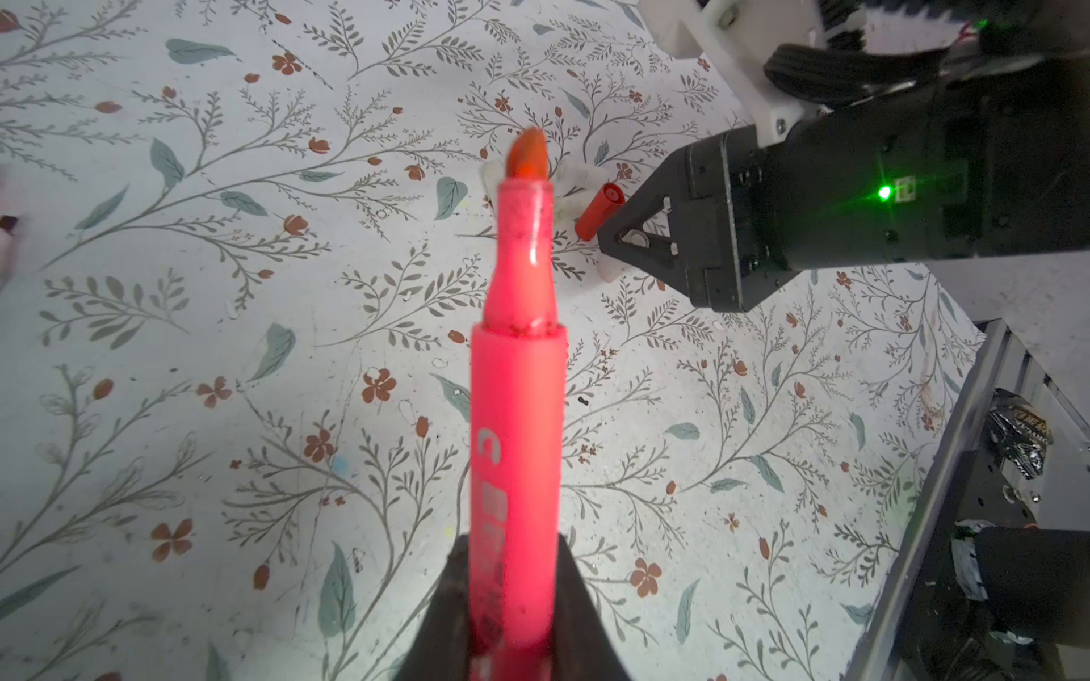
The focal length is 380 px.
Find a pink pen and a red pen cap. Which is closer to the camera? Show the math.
Pink pen: pixel (520, 339), depth ~ 5.3 cm
Red pen cap: pixel (607, 202), depth ~ 23.7 cm
Comparison: 5.3 < 23.7
Closer to the camera: pink pen
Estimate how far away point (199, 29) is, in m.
0.227
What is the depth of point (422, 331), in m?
0.209
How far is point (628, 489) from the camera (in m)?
0.217
